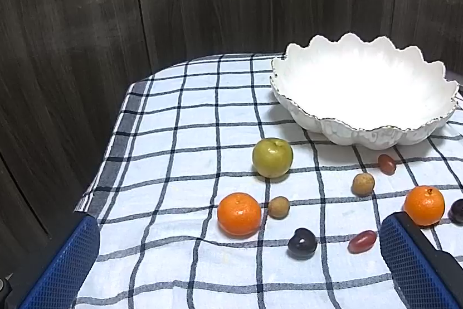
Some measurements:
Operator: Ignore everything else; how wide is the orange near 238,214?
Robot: Something like 1.7in.
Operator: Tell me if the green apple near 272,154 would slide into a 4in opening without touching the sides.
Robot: yep
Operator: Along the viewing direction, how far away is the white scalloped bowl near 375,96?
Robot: It's roughly 20.8in from the lens.
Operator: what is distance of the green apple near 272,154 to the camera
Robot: About 15.0in from the camera.
